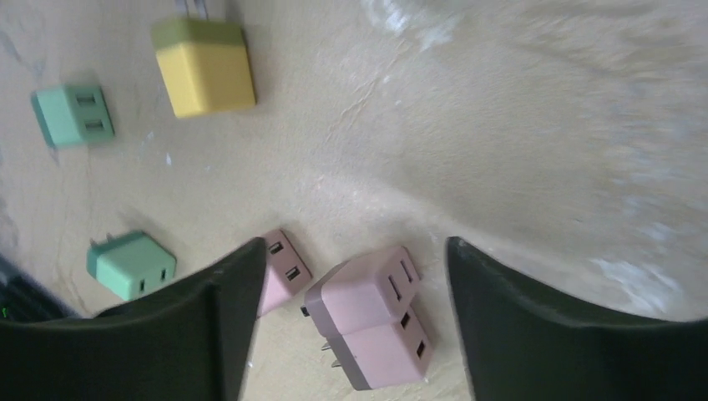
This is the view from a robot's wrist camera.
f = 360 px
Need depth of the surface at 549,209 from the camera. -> 15.7 centimeters
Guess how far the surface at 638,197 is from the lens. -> 14.1 centimeters
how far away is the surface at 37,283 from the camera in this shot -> 41.6 centimeters
